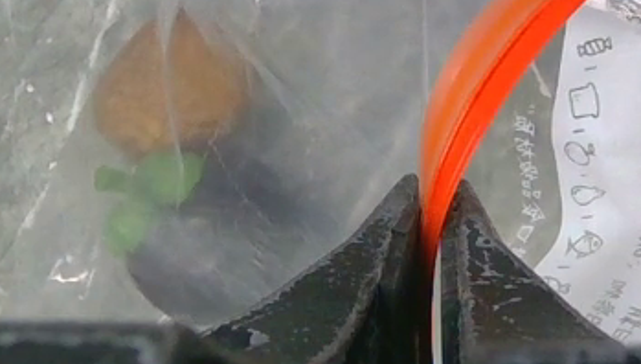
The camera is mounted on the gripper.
[request] Give me the depth of the spot at pixel (269, 181). (in cm)
[reply] about 34.9 cm
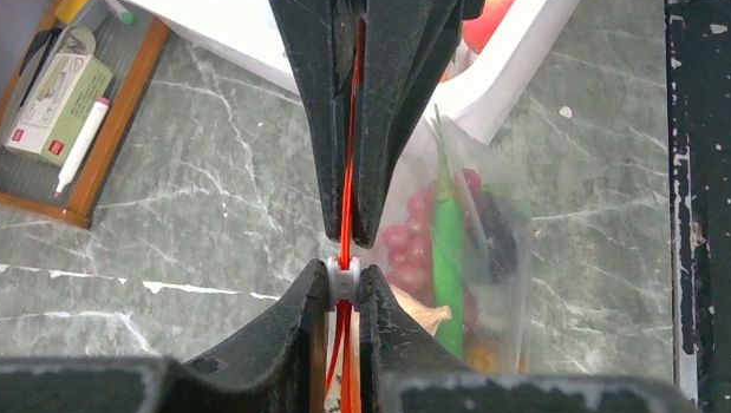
[request] Give me the depth of the spot at pixel (386, 361). (in cm)
[reply] about 7.9 cm
